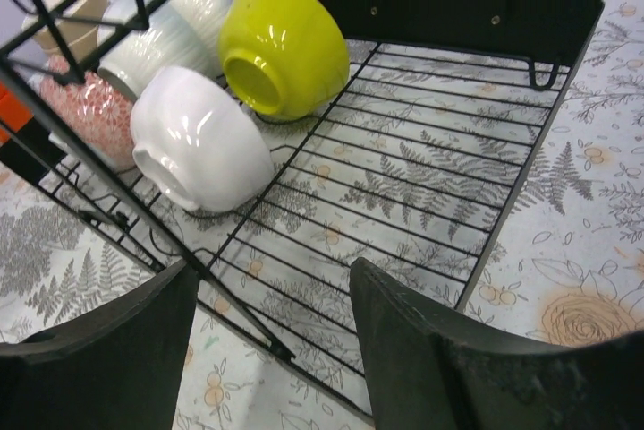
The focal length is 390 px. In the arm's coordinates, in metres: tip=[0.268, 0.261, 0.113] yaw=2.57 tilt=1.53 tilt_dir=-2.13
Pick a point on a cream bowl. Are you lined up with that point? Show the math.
Cream bowl: at (199, 151)
Spot straight below the gripper: (330, 354)
Offset right in the picture ≈ -0.052 m
Offset up in the picture ≈ 0.099 m
Picture right, in the arm's axes = (cos(yaw), sin(yaw)) = (cos(2.57), sin(2.57)) = (-0.841, 0.541)
Picture up, in the arm's axes = (-sin(yaw), cos(yaw)) = (-0.541, -0.841)
Move = offset right × picture right + offset up × picture up = -0.052 × (-0.841, 0.541) + 0.099 × (-0.541, -0.841) = (-0.010, -0.111) m
New position = tip + move = (0.268, 0.261) + (-0.010, -0.111) = (0.258, 0.150) m
Length of the move = √((-0.010)² + (-0.111)²) = 0.111 m
Lined up (within 0.02 m)? 0.111 ≥ 0.02, so no
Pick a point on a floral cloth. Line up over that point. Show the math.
Floral cloth: at (3, 269)
Spot straight below the gripper: (330, 354)
Offset right in the picture ≈ -0.311 m
Offset up in the picture ≈ 0.112 m
Picture right, in the arm's axes = (cos(yaw), sin(yaw)) = (cos(2.57), sin(2.57)) = (-0.841, 0.541)
Picture up, in the arm's axes = (-sin(yaw), cos(yaw)) = (-0.541, -0.841)
Move = offset right × picture right + offset up × picture up = -0.311 × (-0.841, 0.541) + 0.112 × (-0.541, -0.841) = (0.201, -0.262) m
New position = tip + move = (0.268, 0.261) + (0.201, -0.262) = (0.469, -0.001) m
Length of the move = √(0.201² + (-0.262)²) = 0.330 m
Lined up before moving (within 0.02 m)? 0.330 ≥ 0.02, so no
